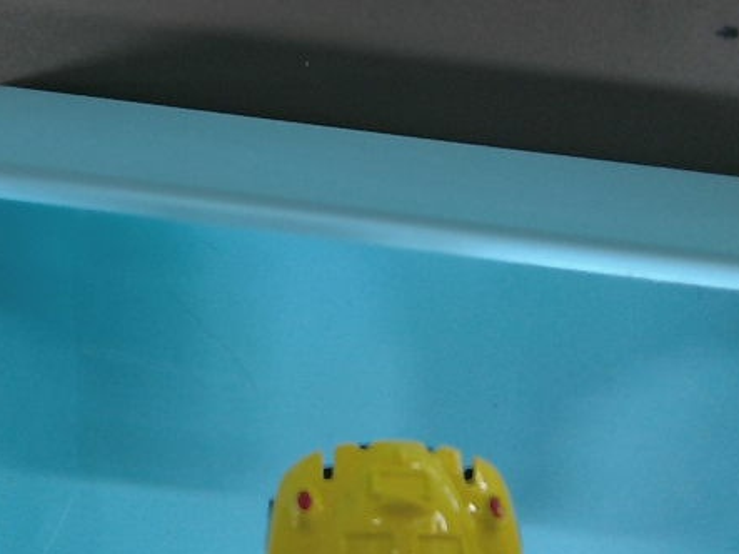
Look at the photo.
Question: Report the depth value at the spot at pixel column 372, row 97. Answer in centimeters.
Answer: It's 21.5 centimeters away.

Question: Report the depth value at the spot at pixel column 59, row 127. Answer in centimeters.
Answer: It's 16.4 centimeters away.

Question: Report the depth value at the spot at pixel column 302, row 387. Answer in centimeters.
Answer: It's 25.1 centimeters away.

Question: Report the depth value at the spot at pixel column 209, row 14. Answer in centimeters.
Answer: It's 20.5 centimeters away.

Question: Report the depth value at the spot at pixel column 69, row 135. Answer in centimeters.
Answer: It's 15.6 centimeters away.

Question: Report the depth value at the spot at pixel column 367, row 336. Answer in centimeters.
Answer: It's 24.4 centimeters away.

